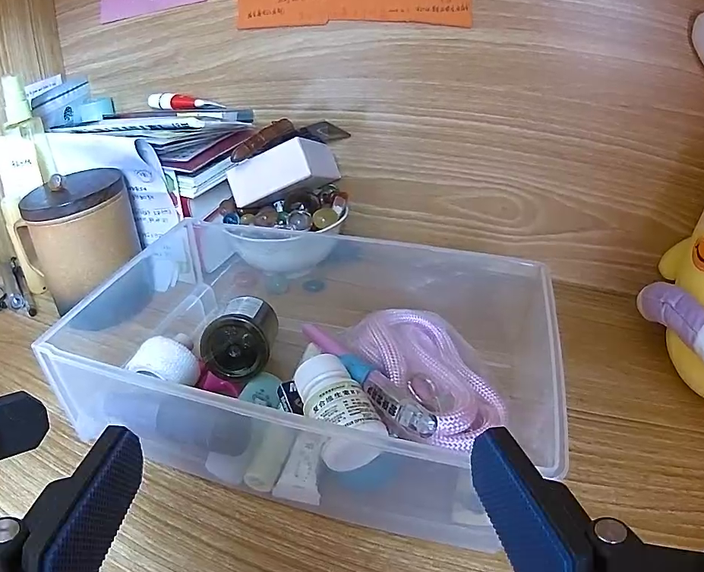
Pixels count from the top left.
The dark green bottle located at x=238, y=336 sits 10.2 inches from the camera.
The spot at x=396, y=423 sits 7.7 inches from the camera.
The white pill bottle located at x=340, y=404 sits 7.7 inches from the camera.
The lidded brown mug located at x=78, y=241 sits 11.8 inches from the camera.
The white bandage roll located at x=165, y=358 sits 9.5 inches from the camera.
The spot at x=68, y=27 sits 16.7 inches from the camera.
